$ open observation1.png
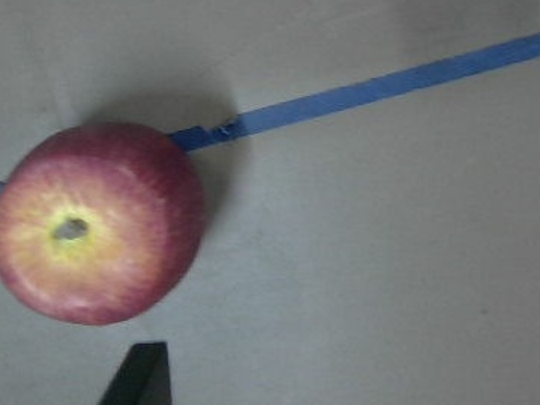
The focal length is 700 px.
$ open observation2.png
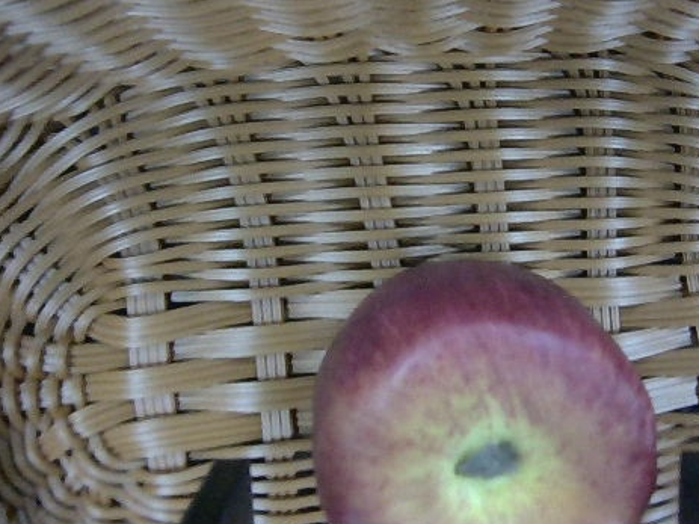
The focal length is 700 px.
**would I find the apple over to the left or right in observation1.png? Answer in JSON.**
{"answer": "left"}

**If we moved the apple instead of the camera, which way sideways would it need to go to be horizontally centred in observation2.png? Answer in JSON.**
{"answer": "left"}

